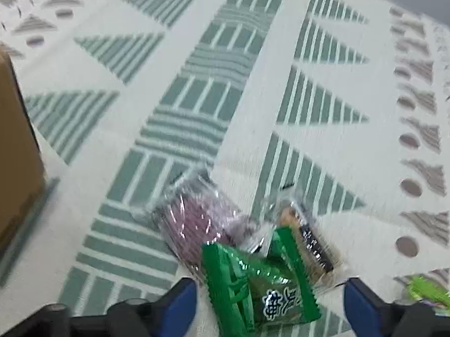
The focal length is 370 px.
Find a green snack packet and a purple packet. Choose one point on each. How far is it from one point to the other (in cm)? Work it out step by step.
Green snack packet: at (260, 288), depth ≈ 15.9 cm
Purple packet: at (198, 220), depth ≈ 17.4 cm
Offset in the image plane ≈ 4.1 cm
Depth offset = 17.4 - 15.9 = 1.5 cm
Total distance = √(offset in the image plane² + depth offset²) = √(4.1² + 1.5²) = 4.4 cm
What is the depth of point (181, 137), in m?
0.227
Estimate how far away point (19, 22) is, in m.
0.255
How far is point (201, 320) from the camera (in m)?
0.168
